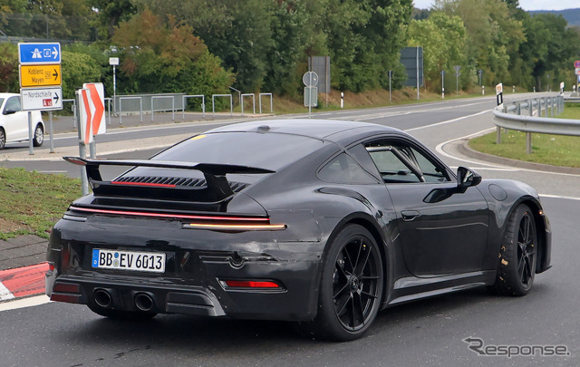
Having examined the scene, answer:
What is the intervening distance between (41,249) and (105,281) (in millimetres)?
3318

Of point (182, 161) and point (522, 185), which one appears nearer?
point (182, 161)

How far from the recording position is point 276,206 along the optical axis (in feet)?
17.7

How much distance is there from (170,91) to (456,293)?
49683 millimetres

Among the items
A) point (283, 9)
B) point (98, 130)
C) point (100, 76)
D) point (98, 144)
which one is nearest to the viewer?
point (98, 130)

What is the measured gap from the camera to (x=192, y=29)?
56.7 m

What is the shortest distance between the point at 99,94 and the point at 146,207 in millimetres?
5134

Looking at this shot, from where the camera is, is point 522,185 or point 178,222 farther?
point 522,185

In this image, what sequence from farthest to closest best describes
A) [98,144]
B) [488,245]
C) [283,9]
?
[283,9] > [98,144] > [488,245]

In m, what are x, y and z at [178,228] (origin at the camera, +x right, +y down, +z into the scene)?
(-0.61, 0.25, 5.29)

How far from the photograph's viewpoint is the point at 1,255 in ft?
26.8

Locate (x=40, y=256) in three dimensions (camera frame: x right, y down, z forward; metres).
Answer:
(-2.14, 0.63, 8.32)

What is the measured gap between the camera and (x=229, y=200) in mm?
5348

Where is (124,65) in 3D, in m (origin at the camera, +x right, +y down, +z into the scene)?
(-9.27, -6.61, 54.41)

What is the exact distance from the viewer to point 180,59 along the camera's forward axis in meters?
55.5

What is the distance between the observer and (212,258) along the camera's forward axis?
5195mm

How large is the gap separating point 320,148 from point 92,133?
481 cm

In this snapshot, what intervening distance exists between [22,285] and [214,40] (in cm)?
5422

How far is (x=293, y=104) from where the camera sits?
6825 cm

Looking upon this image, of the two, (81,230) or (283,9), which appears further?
(283,9)

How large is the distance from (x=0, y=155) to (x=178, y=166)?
2003 cm

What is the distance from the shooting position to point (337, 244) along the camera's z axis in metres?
5.50

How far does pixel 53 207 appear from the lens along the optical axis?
10602mm
